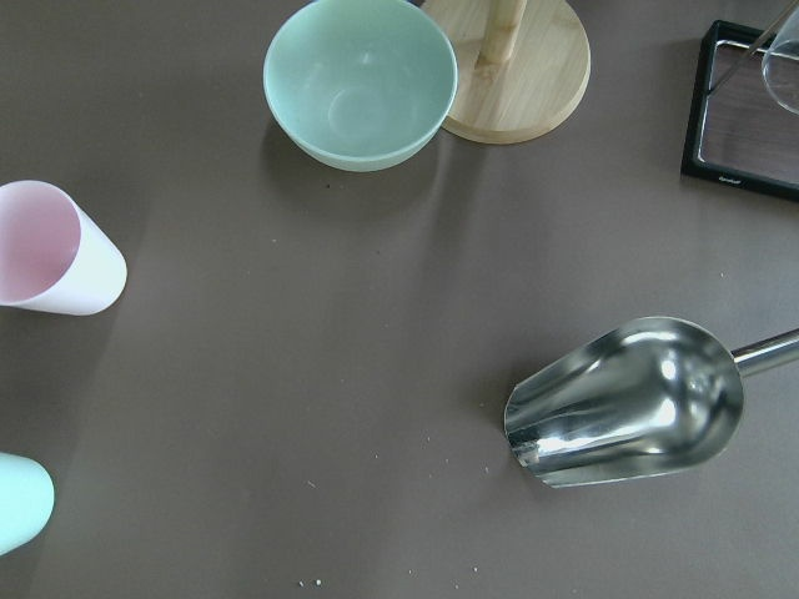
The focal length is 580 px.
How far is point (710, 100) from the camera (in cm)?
45.9
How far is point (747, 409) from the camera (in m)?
0.41
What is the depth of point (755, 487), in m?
0.39
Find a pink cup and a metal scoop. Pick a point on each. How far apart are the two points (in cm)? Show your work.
Pink cup: pixel (54, 242), depth ≈ 41.0 cm
Metal scoop: pixel (644, 402), depth ≈ 37.9 cm
Difference across the image ≈ 42.1 cm
Depth difference = 41.0 - 37.9 = 3.1 cm
Distance = √(difference across the image² + depth difference²) = √(42.1² + 3.1²) = 42.2 cm
